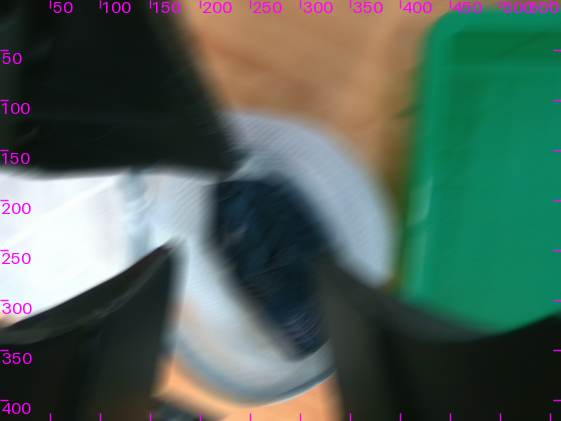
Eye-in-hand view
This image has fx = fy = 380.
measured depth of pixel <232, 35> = 0.265 m
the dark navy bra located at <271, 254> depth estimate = 0.195 m
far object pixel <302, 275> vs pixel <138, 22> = pixel <302, 275>
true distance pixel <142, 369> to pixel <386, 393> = 0.065 m
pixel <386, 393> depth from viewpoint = 0.071 m
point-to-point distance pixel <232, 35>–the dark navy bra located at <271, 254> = 0.166 m
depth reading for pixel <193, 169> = 0.140 m
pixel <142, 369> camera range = 0.100 m
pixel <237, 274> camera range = 0.198 m
